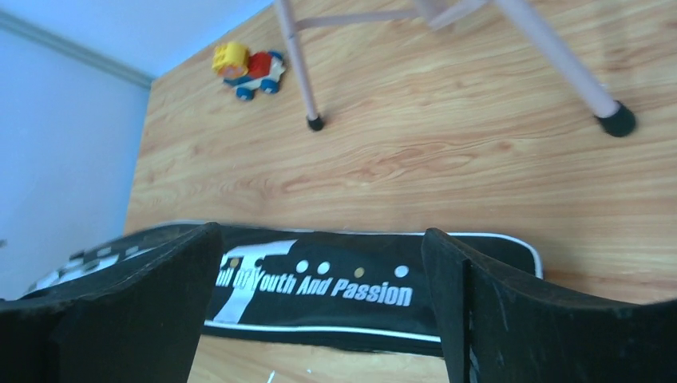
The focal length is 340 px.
farther from viewpoint pixel (57, 175) vs pixel (473, 329): pixel (57, 175)
farther from viewpoint pixel (185, 314) vs pixel (96, 347): pixel (185, 314)
farther from viewpoint pixel (93, 238) vs pixel (17, 315): pixel (93, 238)
estimated depth of pixel (200, 164) (centimeters): 64.3
straight-line distance pixel (57, 175) to pixel (17, 315) (centimeters): 89.0
